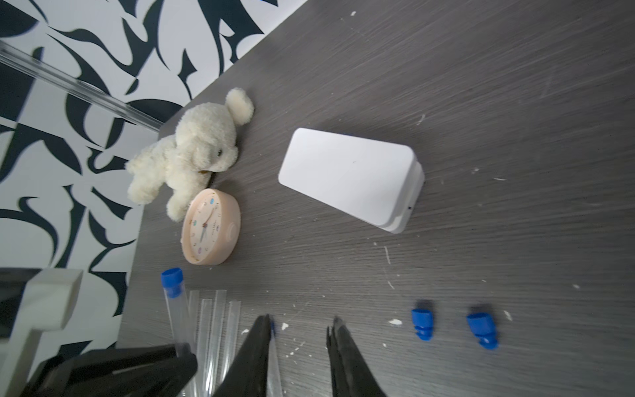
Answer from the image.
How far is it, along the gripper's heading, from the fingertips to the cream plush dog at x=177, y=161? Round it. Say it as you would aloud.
twenty-seven centimetres

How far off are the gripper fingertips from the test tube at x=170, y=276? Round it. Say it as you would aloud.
fourteen centimetres

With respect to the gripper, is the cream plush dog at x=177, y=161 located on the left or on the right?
left

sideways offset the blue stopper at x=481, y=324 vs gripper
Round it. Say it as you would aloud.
thirteen centimetres to the right

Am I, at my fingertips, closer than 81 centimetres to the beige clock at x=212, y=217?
yes

